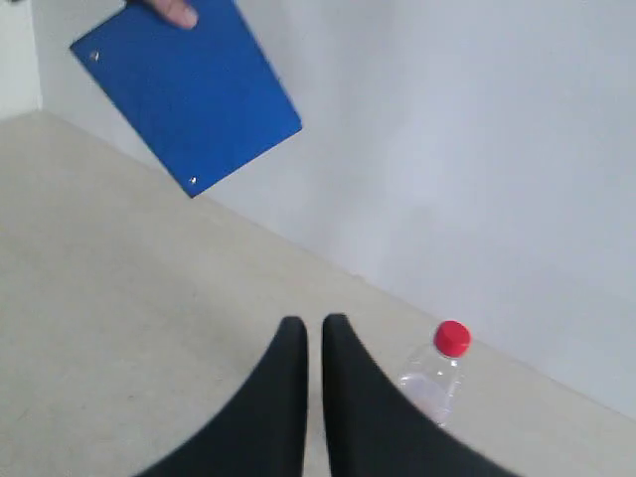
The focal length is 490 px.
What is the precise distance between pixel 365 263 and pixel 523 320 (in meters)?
0.26

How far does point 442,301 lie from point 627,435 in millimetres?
300

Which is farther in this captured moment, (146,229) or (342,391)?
(146,229)

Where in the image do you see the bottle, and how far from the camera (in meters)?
(437, 383), 0.484 meters

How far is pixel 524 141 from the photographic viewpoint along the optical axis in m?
0.60

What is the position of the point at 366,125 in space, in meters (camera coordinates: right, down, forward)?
(0.071, -0.133, 0.703)

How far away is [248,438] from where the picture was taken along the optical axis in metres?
0.07

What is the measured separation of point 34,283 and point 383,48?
586mm

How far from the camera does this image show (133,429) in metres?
0.57

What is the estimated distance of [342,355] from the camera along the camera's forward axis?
3.78 inches

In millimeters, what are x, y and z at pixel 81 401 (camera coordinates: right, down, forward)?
(-276, 217, 582)

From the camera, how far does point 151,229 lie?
0.85m

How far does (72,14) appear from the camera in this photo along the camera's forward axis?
0.89 metres

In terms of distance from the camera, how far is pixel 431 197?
70.5cm

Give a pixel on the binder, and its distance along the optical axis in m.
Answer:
(189, 93), 0.486 m

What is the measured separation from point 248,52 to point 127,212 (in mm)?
500

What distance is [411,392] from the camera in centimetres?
49.8

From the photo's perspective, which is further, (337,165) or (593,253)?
(337,165)
